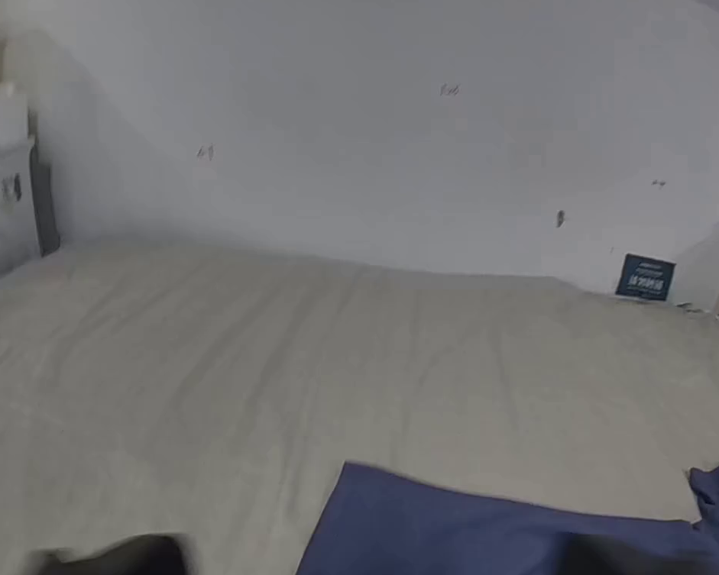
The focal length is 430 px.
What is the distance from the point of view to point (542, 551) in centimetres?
33.9

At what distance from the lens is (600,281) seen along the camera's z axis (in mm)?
1102

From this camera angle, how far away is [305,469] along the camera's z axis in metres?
0.436

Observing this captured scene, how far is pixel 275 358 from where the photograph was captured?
2.091 ft

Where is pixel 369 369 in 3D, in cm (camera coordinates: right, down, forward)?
(1.4, 12.1, 62.7)

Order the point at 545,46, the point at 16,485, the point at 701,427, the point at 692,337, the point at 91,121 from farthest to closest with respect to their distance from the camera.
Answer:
1. the point at 91,121
2. the point at 545,46
3. the point at 692,337
4. the point at 701,427
5. the point at 16,485

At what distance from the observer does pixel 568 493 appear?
41.3cm

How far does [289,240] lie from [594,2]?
104.2 centimetres

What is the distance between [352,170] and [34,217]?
100.8cm

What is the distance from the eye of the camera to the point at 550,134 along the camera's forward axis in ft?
3.257

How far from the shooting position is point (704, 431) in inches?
19.84

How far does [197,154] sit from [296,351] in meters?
0.762

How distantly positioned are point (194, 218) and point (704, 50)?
1.523 metres

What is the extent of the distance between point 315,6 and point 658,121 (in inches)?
36.48

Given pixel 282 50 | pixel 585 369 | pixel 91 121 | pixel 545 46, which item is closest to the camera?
pixel 585 369

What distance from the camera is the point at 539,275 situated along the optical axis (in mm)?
1125

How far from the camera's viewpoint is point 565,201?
41.27 inches

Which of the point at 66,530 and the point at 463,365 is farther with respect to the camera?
the point at 463,365

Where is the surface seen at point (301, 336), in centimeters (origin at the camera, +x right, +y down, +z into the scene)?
(-9.6, 8.0, 70.8)

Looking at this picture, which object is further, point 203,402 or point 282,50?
point 282,50

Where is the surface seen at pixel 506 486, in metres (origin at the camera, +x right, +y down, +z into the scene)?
(0.163, 0.217, 0.425)

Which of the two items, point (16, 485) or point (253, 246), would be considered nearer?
point (16, 485)

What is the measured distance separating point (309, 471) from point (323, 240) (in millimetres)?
814
